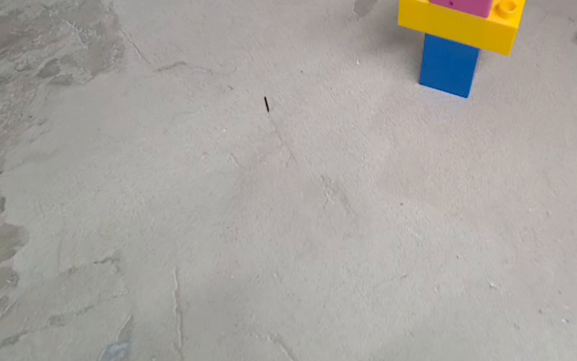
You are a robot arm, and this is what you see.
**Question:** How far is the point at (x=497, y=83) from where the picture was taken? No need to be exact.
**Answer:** About 27 cm

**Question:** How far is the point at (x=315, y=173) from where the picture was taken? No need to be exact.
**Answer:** About 26 cm

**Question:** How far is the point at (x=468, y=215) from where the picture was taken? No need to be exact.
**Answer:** About 23 cm

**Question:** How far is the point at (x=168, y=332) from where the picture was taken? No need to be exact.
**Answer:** About 23 cm

